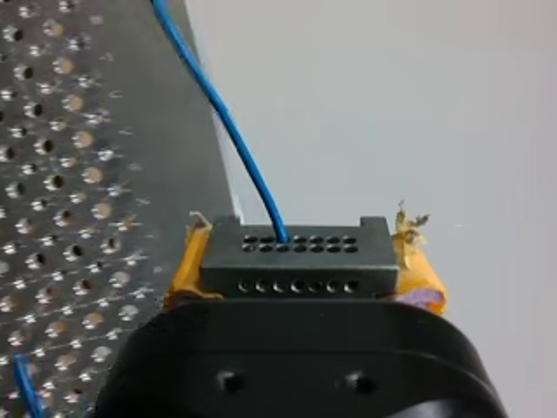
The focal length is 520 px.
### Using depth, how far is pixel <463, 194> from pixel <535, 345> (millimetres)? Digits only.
119

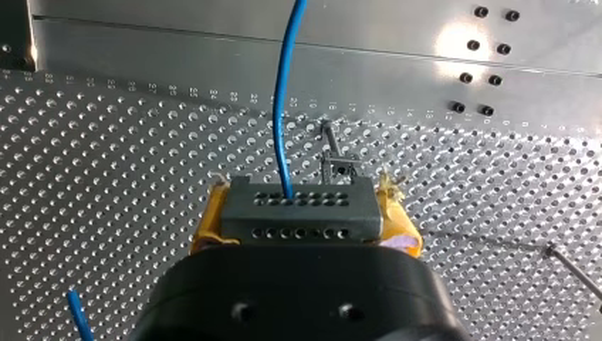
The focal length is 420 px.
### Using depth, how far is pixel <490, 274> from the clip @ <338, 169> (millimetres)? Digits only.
290

